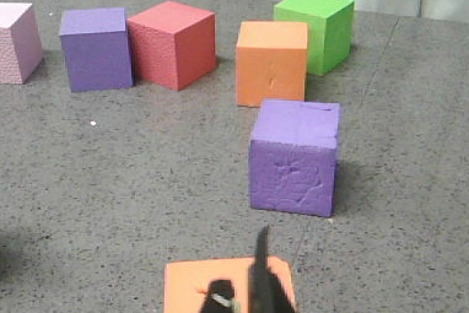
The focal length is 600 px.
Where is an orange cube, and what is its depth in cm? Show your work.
Location: (271, 46)
Opposite edges: (236, 63), (306, 63)
Apparent size = 306 - 236 = 70 px
True size ≈ 6.1 cm
Distance from the camera = focal length · true size / apparent size = 600 · 6.1 / 70 = 52.3 cm
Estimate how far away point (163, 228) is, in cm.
42.2
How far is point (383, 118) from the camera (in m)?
0.54
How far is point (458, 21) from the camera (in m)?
0.72
